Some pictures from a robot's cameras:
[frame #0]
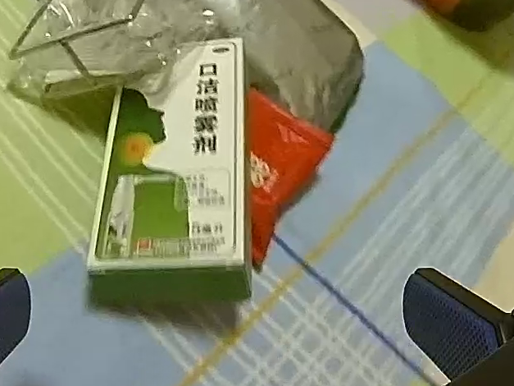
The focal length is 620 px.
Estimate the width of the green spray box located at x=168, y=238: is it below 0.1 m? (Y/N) Y
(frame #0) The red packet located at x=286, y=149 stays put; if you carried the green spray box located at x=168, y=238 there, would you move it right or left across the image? right
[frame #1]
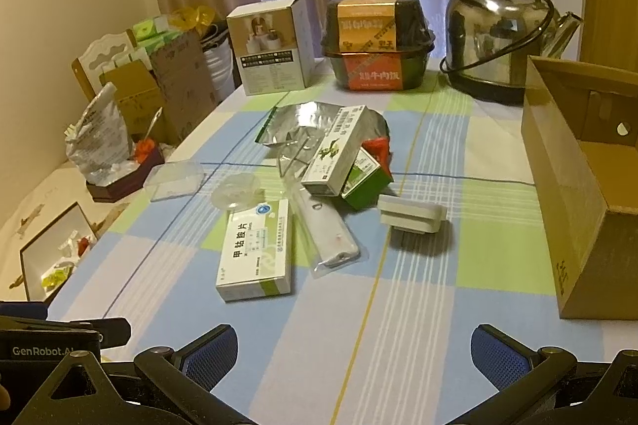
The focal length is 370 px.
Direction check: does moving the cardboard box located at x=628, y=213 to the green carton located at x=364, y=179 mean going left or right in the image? left
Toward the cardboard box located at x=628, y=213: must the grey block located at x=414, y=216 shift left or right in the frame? right
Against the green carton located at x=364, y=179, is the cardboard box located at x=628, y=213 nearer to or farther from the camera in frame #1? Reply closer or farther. closer
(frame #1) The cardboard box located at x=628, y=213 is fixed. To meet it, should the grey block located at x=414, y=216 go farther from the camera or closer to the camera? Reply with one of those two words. closer
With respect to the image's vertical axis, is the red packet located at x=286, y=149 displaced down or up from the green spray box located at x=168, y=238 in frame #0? up
